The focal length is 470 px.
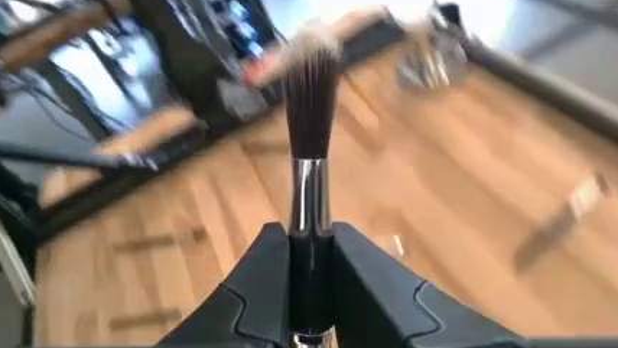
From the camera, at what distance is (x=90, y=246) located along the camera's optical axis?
0.70 metres

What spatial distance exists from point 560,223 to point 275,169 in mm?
360

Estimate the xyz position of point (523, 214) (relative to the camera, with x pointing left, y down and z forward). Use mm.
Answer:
(-223, 42, 511)

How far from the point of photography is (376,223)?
56.2 cm

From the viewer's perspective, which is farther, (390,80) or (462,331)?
(390,80)

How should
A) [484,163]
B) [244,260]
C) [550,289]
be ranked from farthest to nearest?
[484,163], [550,289], [244,260]

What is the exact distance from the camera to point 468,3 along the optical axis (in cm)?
235.3

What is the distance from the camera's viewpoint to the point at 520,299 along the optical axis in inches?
17.83

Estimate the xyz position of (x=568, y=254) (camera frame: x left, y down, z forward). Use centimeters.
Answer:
(-24.6, 7.7, 46.8)

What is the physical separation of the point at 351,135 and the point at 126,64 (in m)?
2.45

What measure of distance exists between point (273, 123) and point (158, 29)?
9.05 inches

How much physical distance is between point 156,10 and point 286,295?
0.62m

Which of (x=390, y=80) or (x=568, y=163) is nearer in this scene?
(x=568, y=163)

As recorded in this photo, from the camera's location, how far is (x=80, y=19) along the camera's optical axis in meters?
1.50

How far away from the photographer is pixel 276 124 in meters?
0.75

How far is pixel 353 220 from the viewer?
1.890 ft

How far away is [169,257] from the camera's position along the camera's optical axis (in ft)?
2.06

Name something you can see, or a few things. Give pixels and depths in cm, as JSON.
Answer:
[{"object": "silver ferrule", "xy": [309, 207], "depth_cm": 9.5}]
